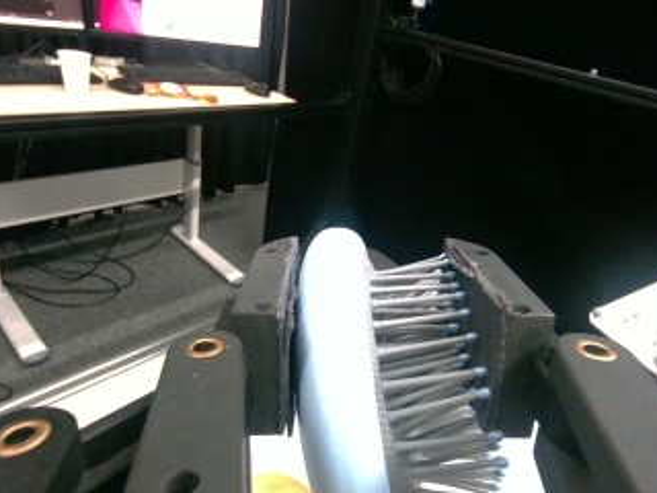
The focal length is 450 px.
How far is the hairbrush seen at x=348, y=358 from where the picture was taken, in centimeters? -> 8.0cm
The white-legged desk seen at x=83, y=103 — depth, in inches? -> 41.7in
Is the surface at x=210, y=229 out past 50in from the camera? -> Yes
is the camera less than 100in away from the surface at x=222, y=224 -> Yes
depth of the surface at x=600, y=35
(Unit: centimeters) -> 104.0cm
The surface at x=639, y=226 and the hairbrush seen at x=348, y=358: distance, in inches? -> 48.8in
